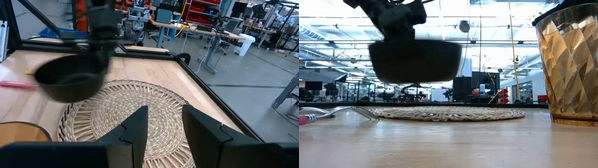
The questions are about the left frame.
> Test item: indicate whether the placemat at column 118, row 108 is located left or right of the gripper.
left
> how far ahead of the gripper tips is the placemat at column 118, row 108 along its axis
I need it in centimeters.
about 27.8 cm
